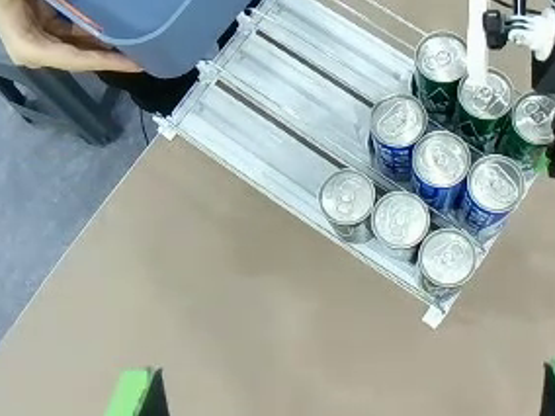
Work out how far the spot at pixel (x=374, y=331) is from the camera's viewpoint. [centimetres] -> approximately 72 cm
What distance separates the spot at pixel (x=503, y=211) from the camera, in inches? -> approximately 23 in
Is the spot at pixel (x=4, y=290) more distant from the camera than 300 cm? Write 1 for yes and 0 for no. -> 0
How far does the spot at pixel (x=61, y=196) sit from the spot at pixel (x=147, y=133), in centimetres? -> approximately 29 cm
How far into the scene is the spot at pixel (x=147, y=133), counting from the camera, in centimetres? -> approximately 179 cm
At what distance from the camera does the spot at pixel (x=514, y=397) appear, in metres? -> approximately 0.68 m
